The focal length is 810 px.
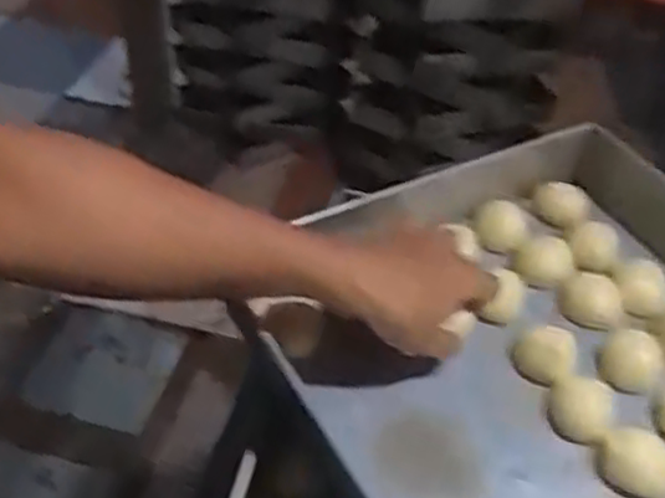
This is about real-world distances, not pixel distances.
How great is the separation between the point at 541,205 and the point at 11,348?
5.682 feet

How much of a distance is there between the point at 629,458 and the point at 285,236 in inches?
12.13

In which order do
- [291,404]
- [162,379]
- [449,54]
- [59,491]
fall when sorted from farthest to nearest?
1. [449,54]
2. [162,379]
3. [59,491]
4. [291,404]

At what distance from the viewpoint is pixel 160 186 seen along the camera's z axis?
20.40 inches

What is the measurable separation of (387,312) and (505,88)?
1.621m

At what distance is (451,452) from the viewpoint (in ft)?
1.973

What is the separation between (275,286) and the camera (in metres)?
0.552

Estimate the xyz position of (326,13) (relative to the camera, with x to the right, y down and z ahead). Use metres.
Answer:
(-0.018, -0.743, 2.582)

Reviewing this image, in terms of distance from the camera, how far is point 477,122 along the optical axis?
6.904 feet

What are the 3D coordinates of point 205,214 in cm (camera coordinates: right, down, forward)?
(-8.1, -2.2, 52.5)

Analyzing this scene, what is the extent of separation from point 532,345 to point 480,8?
1.617 meters

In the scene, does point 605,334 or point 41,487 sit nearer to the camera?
point 605,334

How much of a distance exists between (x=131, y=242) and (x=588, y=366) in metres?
0.400

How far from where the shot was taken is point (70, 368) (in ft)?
6.768

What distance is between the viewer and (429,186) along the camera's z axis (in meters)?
0.732

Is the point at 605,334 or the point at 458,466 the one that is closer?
the point at 458,466

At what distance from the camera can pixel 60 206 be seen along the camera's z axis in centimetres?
48.7

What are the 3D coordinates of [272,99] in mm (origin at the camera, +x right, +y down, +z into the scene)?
(-202, -507, 2790)

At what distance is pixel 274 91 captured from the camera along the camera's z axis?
275.7 centimetres

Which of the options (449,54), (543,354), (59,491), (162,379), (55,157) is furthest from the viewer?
(449,54)

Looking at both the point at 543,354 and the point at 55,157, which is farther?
the point at 543,354

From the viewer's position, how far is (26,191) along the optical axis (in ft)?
1.545

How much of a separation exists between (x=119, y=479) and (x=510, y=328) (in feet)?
4.362
